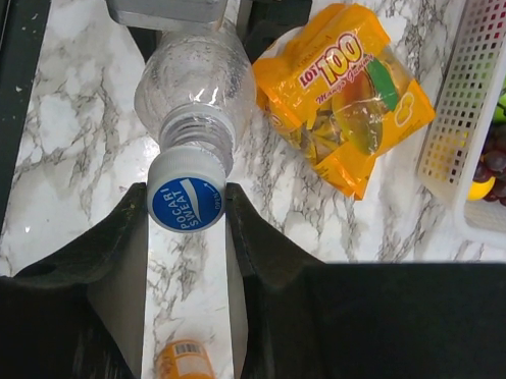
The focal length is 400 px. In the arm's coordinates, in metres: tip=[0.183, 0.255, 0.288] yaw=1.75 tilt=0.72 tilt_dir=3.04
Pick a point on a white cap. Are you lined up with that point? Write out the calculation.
White cap: at (186, 183)
Going straight down, the gripper lands at: (189, 192)
Offset right in the picture ≈ -0.004 m
Offset up in the picture ≈ 0.008 m
Picture right, in the arm's axes = (cos(yaw), sin(yaw)) = (cos(1.75), sin(1.75)) = (-0.178, 0.984)
Picture up, in the arm's axes = (-sin(yaw), cos(yaw)) = (-0.984, -0.178)
Move = offset right · picture right + offset up · picture up = -0.004 · (-0.178, 0.984) + 0.008 · (-0.984, -0.178) = (-0.007, -0.005) m
New position = tip + move = (0.183, 0.255) + (-0.007, -0.005) = (0.176, 0.250) m
Distance to move = √((-0.007)² + (-0.005)²) = 0.009 m
Lined up (within 0.02 m)? 0.009 < 0.02, so yes
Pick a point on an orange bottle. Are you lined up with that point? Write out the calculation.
Orange bottle: at (184, 362)
Going straight down, the gripper lands at: (189, 192)
Offset right in the picture ≈ 0.038 m
Offset up in the picture ≈ -0.272 m
Picture right, in the arm's axes = (cos(yaw), sin(yaw)) = (cos(1.75), sin(1.75)) = (-0.178, 0.984)
Picture up, in the arm's axes = (-sin(yaw), cos(yaw)) = (-0.984, -0.178)
Move = offset right · picture right + offset up · picture up = 0.038 · (-0.178, 0.984) + (-0.272) · (-0.984, -0.178) = (0.261, 0.086) m
New position = tip + move = (0.183, 0.255) + (0.261, 0.086) = (0.444, 0.341) m
Distance to move = √(0.261² + 0.086²) = 0.275 m
Lined up (within 0.02 m)? 0.275 ≥ 0.02, so no
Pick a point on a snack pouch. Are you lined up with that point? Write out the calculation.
Snack pouch: at (338, 96)
Going straight down, the gripper lands at: (189, 192)
Offset right in the picture ≈ 0.188 m
Offset up in the picture ≈ 0.017 m
Picture right, in the arm's axes = (cos(yaw), sin(yaw)) = (cos(1.75), sin(1.75)) = (-0.178, 0.984)
Picture up, in the arm's axes = (-sin(yaw), cos(yaw)) = (-0.984, -0.178)
Move = offset right · picture right + offset up · picture up = 0.188 · (-0.178, 0.984) + 0.017 · (-0.984, -0.178) = (-0.050, 0.182) m
New position = tip + move = (0.183, 0.255) + (-0.050, 0.182) = (0.133, 0.437) m
Distance to move = √((-0.050)² + 0.182²) = 0.189 m
Lined up (within 0.02 m)? 0.189 ≥ 0.02, so no
